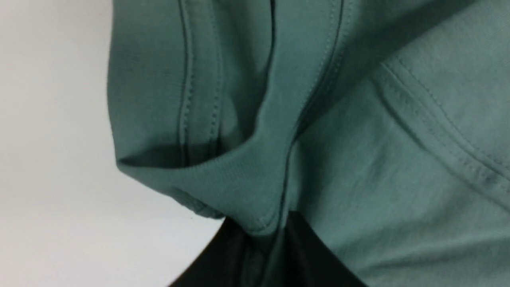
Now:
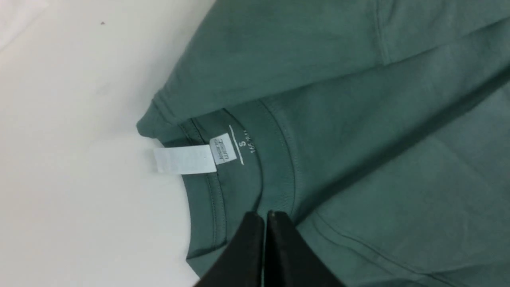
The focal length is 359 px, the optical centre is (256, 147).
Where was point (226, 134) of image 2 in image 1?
out of view
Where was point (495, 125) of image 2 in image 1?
out of view
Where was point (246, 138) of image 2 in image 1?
out of view
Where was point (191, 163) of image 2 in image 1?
out of view
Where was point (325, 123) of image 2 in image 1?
out of view
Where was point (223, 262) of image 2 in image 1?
on the gripper
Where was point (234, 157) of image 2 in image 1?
out of view
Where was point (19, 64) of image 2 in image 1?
out of view
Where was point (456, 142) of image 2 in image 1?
out of view
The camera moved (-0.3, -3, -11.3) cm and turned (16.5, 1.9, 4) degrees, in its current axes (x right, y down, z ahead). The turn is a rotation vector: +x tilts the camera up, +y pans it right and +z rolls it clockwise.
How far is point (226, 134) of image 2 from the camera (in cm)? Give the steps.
Match in image 1: out of view, so can't triangulate
Depth: about 26.3 cm
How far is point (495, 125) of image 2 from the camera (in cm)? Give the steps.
Match in image 1: out of view, so can't triangulate
Depth: about 21.4 cm
